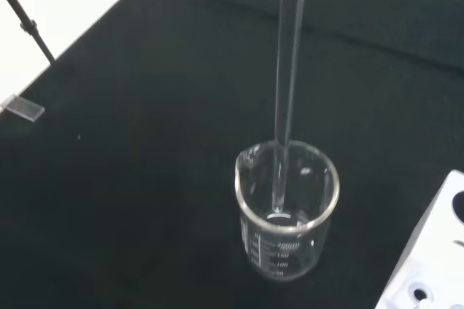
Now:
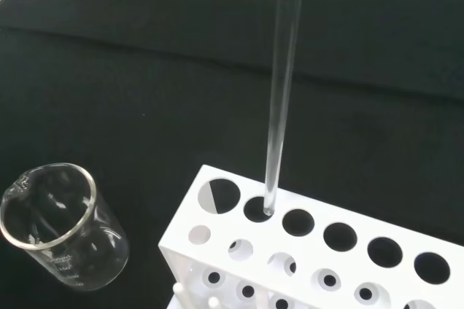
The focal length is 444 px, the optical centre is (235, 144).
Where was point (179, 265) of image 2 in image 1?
[410, 279]
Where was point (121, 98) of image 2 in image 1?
[301, 83]
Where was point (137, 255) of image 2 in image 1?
[329, 253]
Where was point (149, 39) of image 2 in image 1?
[329, 25]
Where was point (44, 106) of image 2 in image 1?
[221, 78]
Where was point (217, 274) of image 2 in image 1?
[422, 293]
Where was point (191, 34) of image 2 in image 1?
[375, 25]
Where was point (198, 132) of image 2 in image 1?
[389, 132]
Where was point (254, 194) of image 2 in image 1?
out of view
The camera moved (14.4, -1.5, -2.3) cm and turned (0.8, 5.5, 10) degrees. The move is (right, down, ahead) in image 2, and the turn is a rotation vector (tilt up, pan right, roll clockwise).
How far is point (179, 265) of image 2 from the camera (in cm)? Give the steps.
Match in image 1: (410, 279)
Lens distortion: small
Corrected for the turn = (410, 279) rotated by (-0.8, -5.5, -10) degrees = (384, 253)
Disparity in x = 384 - 179 = 205 px
Pixels from centre = 384 - 235 = 149 px
Depth = (focal length * move right - pixels from centre * move ahead) / disparity = (444 * 14.4 - 149 * (-2.3)) / 205 = (6393.6 - (-342.7)) / 205 = 6736.3 / 205 = 32.9 cm
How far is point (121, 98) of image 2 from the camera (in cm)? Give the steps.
Match in image 1: (301, 83)
Lens distortion: small
Corrected for the turn = (301, 83) rotated by (-0.8, -5.5, -10) degrees = (247, 83)
Disparity in x = 247 - 121 = 126 px
Pixels from centre = 247 - 235 = 12 px
Depth = (focal length * move right - pixels from centre * move ahead) / disparity = (444 * 14.4 - 12 * (-2.3)) / 126 = (6393.6 - (-27.6)) / 126 = 6421.2 / 126 = 51.0 cm
